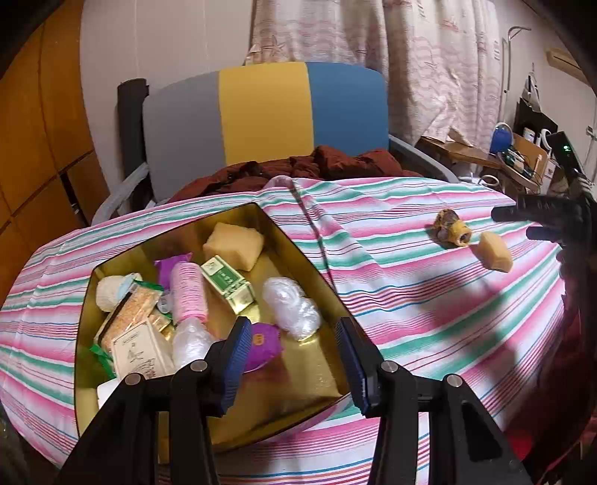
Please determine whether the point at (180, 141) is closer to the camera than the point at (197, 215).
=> nope
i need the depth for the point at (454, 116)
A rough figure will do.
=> 825 mm
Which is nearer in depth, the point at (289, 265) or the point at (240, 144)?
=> the point at (289, 265)
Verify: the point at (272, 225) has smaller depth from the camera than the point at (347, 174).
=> yep
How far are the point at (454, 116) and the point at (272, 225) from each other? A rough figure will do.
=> 1279 mm
